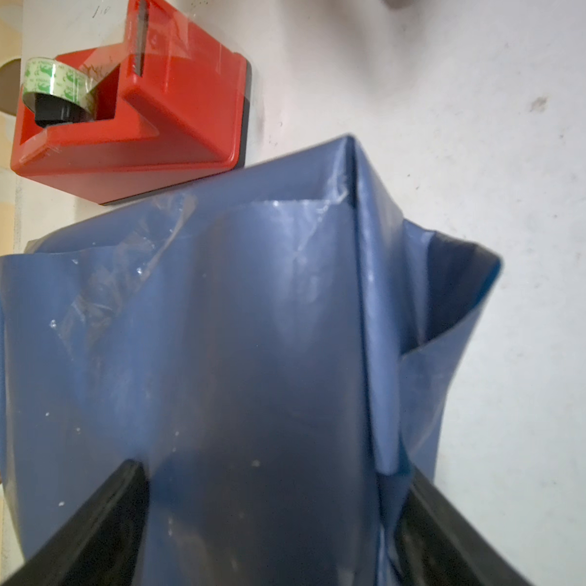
Lateral shift needed to align the end effector with the red tape dispenser located at column 176, row 112? Answer in centimeters.
Left 4 centimetres
Tell me the along-axis distance from the gripper's tips to the red tape dispenser located at column 176, row 112. Answer in centimeters.
11 centimetres
What up/down adjustment of the end effector, in its own frame, centers it on the red tape dispenser located at column 176, row 112? Answer in centimeters.
Up 9 centimetres
